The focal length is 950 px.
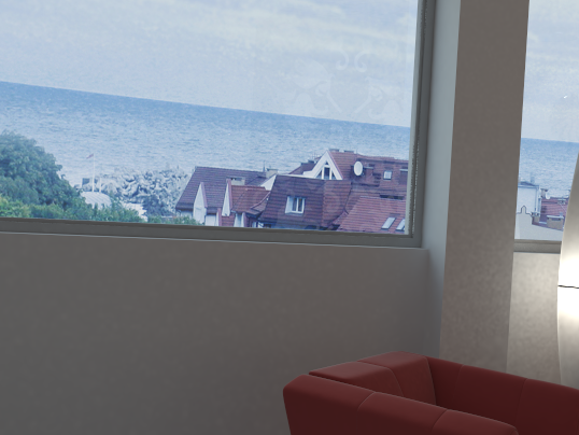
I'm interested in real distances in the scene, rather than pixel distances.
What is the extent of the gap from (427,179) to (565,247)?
2.65ft

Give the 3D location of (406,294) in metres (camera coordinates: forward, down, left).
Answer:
(5.13, 0.41, -0.63)

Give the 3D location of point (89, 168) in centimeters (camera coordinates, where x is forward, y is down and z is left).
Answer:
(475, -24, 99)

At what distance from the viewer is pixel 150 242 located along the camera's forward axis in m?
4.72

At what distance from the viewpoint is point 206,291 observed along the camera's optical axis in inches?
189

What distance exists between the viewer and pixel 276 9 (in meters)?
4.99

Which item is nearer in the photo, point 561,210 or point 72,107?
point 72,107

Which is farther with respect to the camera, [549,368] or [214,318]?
[549,368]

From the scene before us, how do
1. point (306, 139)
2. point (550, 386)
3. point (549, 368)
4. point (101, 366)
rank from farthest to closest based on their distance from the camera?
point (549, 368), point (306, 139), point (101, 366), point (550, 386)

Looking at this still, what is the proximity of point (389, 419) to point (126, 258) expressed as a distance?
1746mm

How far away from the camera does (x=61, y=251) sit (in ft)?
15.1

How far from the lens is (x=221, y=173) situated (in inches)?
195

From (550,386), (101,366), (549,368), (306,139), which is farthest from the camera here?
(549,368)

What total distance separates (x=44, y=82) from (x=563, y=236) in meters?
2.76

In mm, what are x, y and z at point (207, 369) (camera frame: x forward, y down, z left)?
(4831, 772, 417)

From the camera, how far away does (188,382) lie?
15.8ft

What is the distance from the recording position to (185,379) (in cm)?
480

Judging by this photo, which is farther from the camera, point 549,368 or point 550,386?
point 549,368

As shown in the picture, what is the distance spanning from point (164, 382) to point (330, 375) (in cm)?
122

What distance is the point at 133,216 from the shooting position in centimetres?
482

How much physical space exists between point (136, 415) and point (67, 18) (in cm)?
198

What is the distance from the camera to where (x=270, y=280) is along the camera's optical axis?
4906mm

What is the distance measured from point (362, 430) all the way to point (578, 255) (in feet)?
6.40
